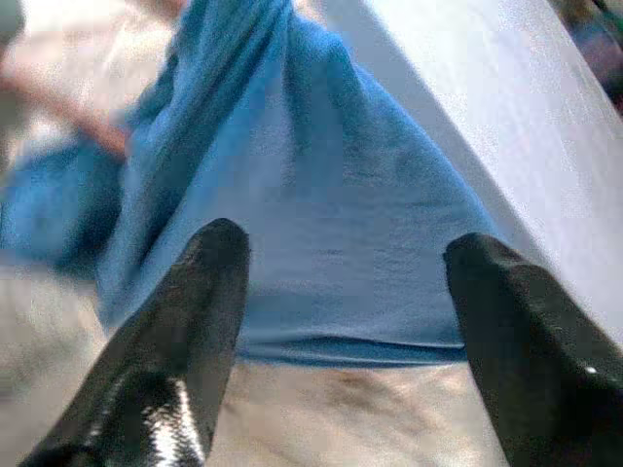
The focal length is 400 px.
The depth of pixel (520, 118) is 408 mm.
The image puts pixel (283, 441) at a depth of 871 mm.
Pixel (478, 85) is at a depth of 369 mm.
